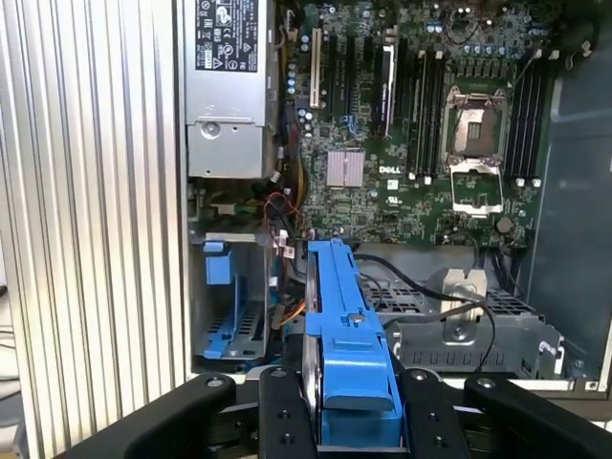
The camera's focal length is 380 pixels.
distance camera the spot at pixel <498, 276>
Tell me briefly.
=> Approximately 20.5 inches.
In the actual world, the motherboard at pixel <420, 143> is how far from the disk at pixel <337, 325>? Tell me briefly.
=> About 15.8 inches.
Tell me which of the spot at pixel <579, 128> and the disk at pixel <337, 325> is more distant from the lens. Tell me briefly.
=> I'd go with the spot at pixel <579, 128>.
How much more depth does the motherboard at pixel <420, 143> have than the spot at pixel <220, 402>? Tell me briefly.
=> Close to 14.5 inches.
